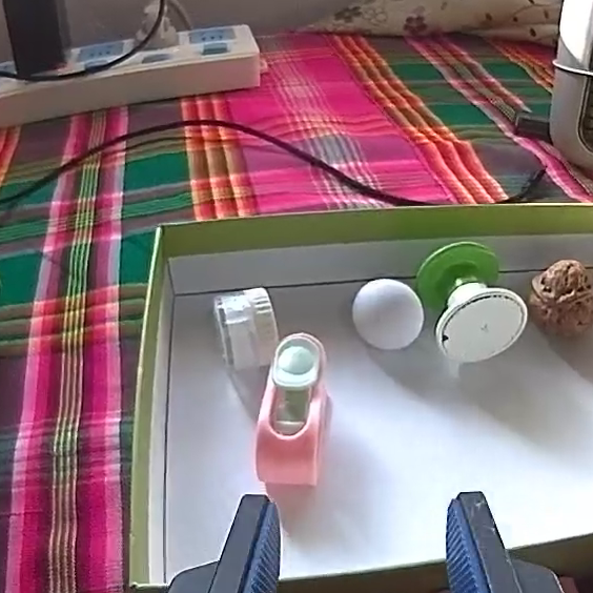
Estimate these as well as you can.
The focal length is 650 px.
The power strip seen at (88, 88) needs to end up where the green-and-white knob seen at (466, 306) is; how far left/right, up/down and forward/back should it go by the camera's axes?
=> Right: 8.4 inches / down: 6.2 inches / back: 6.4 inches
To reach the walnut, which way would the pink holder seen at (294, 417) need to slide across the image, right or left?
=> Right
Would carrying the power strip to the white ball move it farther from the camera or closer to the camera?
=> Closer
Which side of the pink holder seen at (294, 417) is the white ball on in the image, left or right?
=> Right
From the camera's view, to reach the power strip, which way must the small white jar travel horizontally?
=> Left
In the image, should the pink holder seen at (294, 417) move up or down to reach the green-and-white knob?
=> Up
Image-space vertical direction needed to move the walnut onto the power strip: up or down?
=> Up
